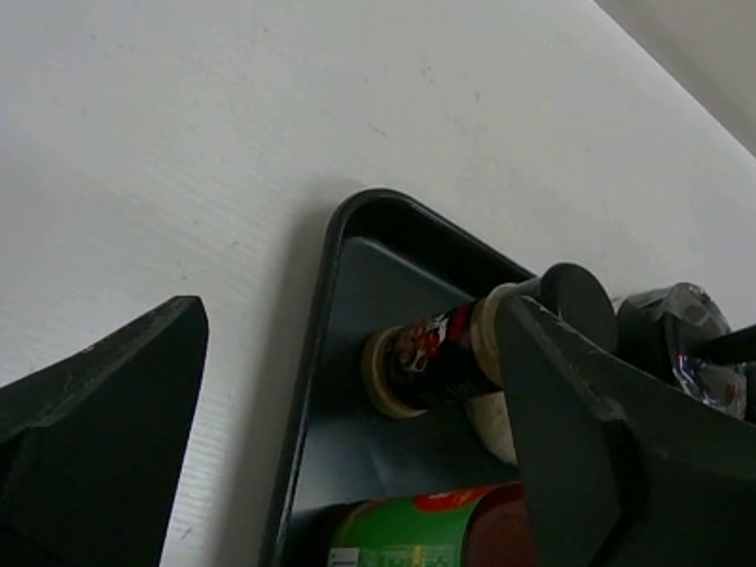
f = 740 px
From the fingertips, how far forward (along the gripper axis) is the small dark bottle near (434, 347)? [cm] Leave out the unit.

6.6

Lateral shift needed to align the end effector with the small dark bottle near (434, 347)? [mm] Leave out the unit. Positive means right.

29

